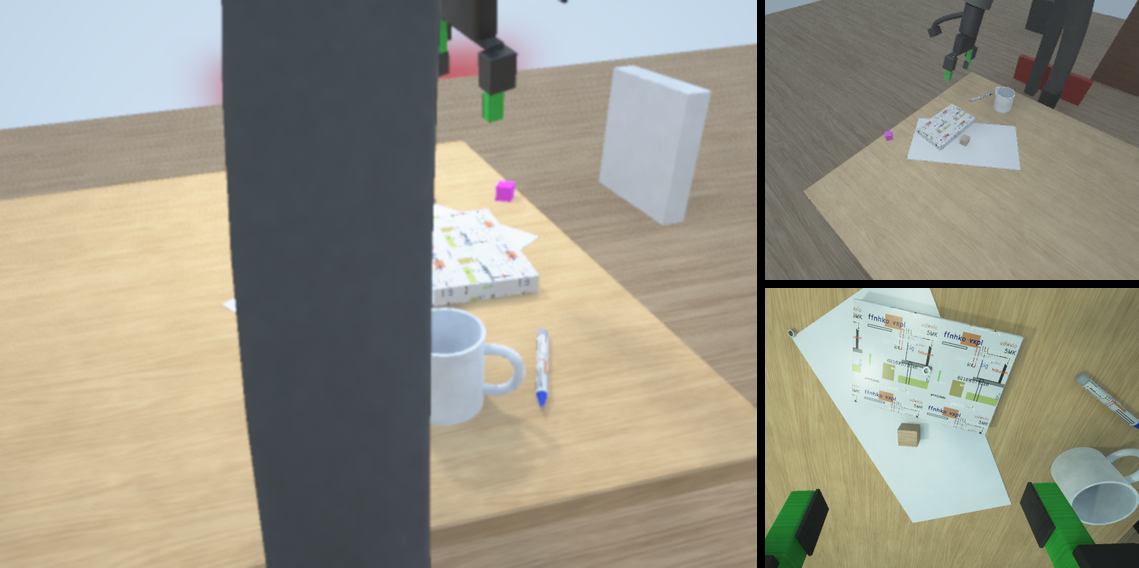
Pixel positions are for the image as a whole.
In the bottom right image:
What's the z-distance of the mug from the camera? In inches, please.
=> 11.2
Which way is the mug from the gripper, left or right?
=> right
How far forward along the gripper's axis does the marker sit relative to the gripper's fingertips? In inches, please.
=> 6.8
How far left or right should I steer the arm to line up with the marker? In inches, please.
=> 9.4 right
